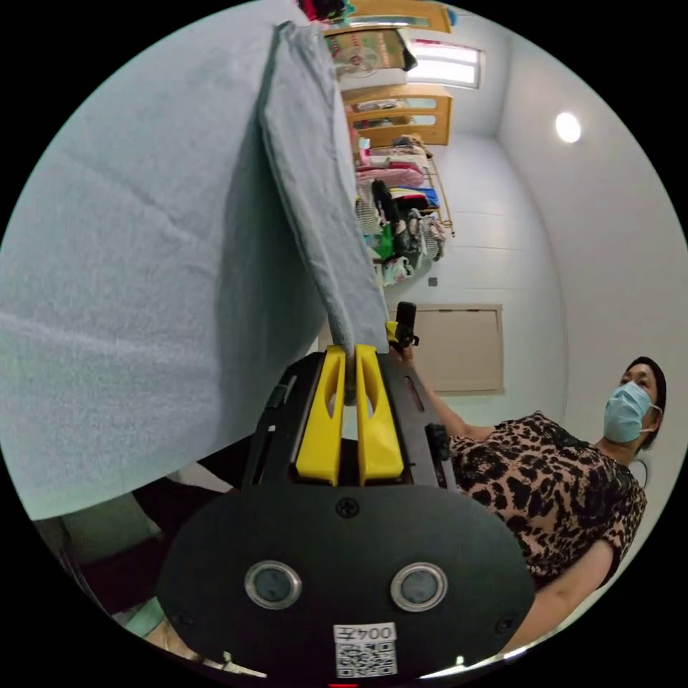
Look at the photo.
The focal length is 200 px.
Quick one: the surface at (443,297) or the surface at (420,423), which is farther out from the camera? surface at (443,297)
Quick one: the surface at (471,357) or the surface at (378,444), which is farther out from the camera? surface at (471,357)
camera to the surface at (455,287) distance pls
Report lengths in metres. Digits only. 1.96
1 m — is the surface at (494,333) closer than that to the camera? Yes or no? No.
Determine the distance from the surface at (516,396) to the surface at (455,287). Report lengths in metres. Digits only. 1.41
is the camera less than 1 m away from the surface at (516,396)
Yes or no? No.
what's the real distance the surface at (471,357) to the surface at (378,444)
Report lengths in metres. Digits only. 2.25
